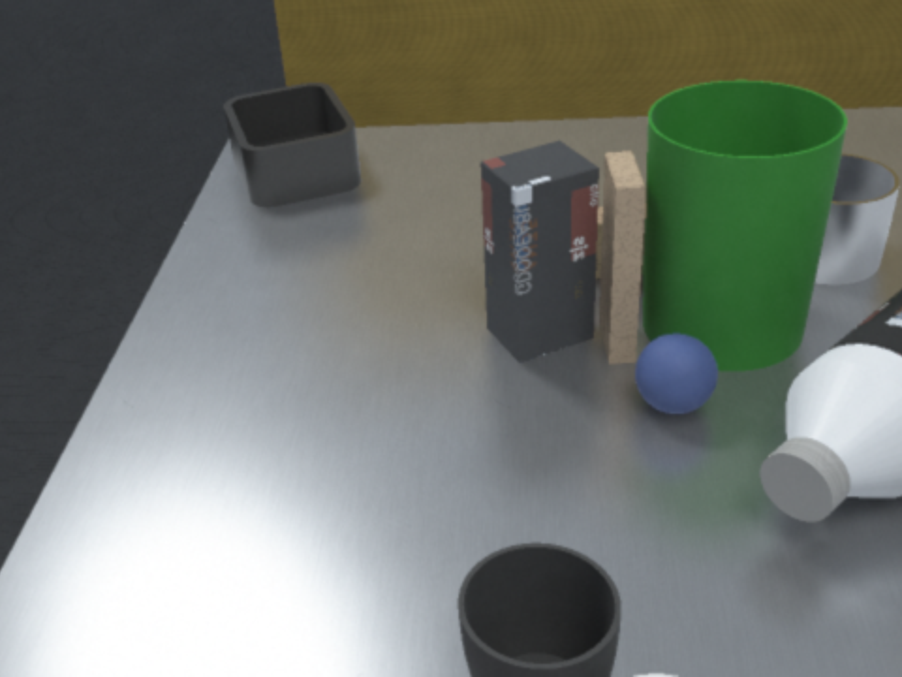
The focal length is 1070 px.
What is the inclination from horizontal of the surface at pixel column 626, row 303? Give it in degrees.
90
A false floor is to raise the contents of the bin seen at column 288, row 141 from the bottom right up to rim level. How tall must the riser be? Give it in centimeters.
4
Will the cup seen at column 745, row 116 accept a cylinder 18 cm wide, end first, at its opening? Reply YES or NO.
NO
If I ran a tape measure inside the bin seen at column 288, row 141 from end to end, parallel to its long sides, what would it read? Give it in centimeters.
9
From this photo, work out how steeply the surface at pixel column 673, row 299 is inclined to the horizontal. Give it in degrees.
88
